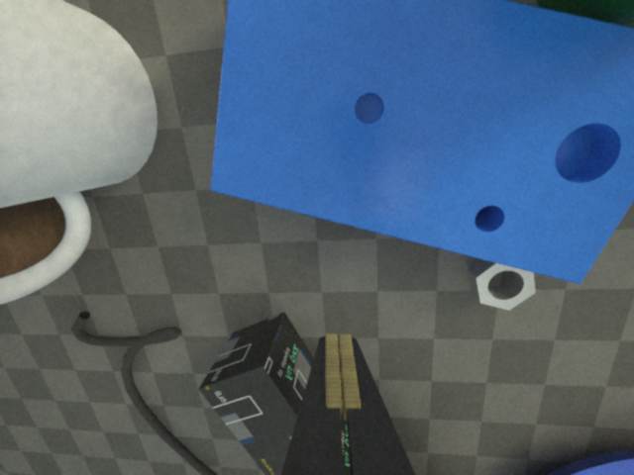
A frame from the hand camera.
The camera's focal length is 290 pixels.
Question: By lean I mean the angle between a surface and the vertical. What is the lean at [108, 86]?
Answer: 0 degrees.

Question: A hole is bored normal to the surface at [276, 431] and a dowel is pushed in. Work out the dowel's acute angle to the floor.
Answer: 90 degrees.

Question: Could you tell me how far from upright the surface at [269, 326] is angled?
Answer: 0 degrees.

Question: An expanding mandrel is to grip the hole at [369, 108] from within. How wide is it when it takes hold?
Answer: 0.010 metres.

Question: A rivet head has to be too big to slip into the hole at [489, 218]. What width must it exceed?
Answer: 0.011 metres.

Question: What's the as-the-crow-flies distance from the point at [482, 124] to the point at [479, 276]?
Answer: 0.077 metres.

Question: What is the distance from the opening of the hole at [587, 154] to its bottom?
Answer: 0.013 metres.

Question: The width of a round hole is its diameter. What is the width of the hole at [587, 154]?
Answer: 0.020 metres.

